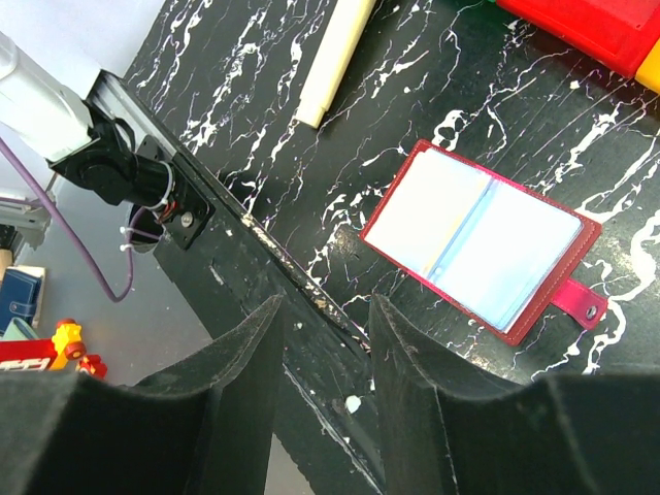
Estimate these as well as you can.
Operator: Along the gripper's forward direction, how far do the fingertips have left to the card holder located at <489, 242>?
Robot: Around 12.3 cm to go.
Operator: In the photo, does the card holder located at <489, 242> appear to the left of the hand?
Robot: no
